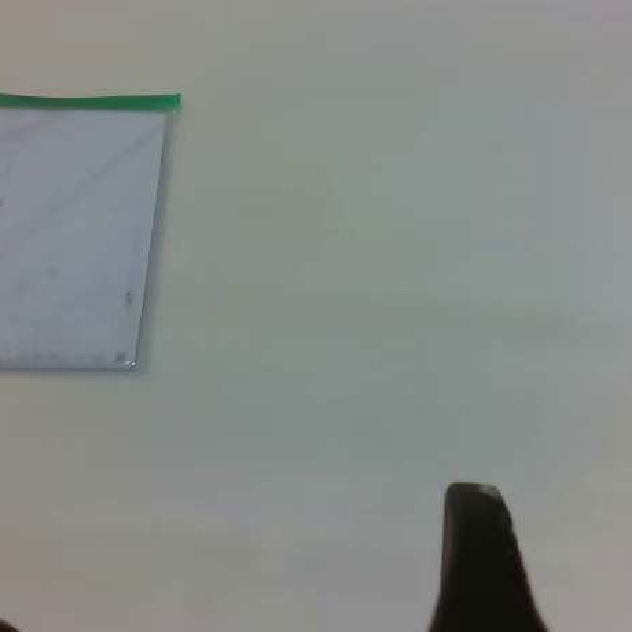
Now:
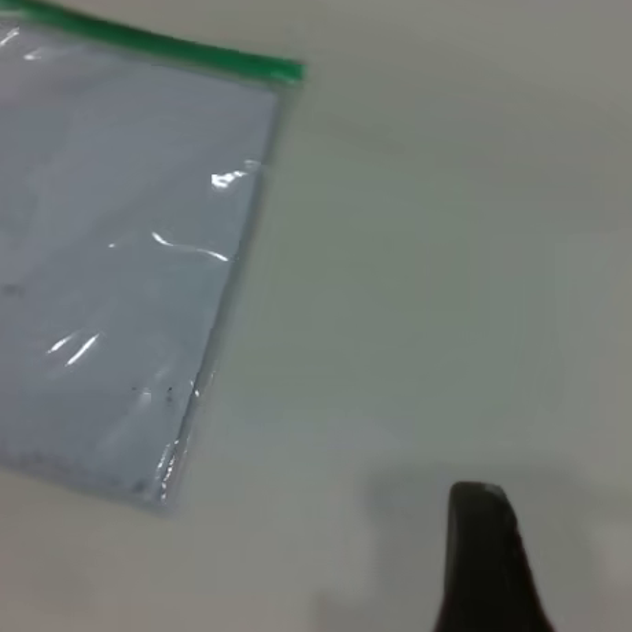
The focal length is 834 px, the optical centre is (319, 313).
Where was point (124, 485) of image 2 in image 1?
[105, 360]
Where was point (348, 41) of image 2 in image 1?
[205, 79]
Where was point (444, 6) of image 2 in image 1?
[263, 51]
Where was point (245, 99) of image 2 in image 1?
[141, 120]
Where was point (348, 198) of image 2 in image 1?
[227, 162]
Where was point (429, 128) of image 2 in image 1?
[272, 115]
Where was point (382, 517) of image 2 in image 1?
[301, 340]
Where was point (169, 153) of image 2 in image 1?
[95, 158]
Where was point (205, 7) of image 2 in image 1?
[102, 76]
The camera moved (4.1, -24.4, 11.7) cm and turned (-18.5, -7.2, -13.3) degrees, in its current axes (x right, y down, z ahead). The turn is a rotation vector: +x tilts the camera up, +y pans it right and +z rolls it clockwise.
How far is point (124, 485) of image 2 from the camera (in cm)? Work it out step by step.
In image 1: (105, 360)
Lens distortion: small
Without the rotation = (105, 360) rotated by (18.5, 7.2, 13.3) degrees = (234, 49)
Disparity in y = 49 - 485 = -436 px
Pixels from centre = 49 - 313 = -264 px
Depth = (focal length * move down - pixels from centre * move ahead) / disparity = (834 * (-24.4) - (-264) * 11.7) / (-436) = (-20349.6 - (-3088.8)) / (-436) = -17260.8 / (-436) = 39.6 cm
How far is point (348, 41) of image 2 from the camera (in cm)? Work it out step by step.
In image 1: (205, 79)
Lens distortion: small
Without the rotation = (205, 79) rotated by (18.5, 7.2, 13.3) degrees = (401, -260)
Disparity in y = -260 - 41 = -301 px
Pixels from centre = -260 - 313 = -573 px
Depth = (focal length * move down - pixels from centre * move ahead) / disparity = (834 * (-24.4) - (-573) * 11.7) / (-301) = (-20349.6 - (-6704.1)) / (-301) = -13645.5 / (-301) = 45.3 cm
